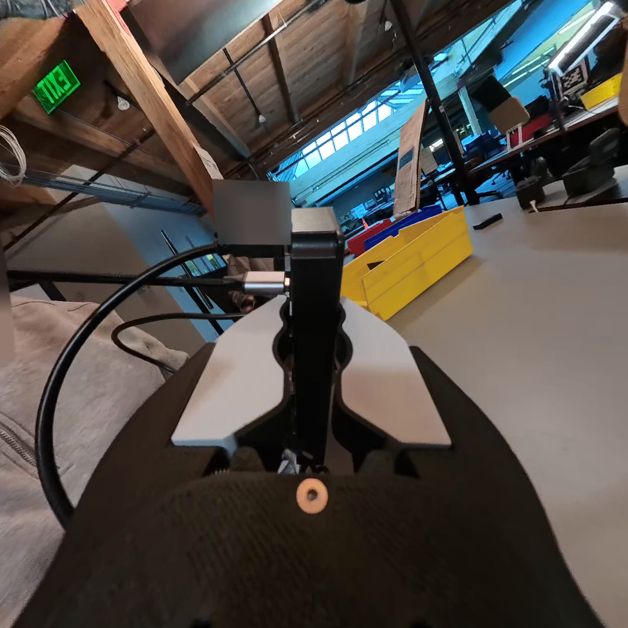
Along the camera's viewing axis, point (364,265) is 69.7 cm out.
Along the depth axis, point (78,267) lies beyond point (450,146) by 249.7 cm.
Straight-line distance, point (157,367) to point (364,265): 52.3 cm.
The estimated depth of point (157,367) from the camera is 37.0 cm.
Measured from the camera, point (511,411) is 21.7 cm away.
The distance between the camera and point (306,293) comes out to 10.7 cm.
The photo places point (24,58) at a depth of 172.9 cm.
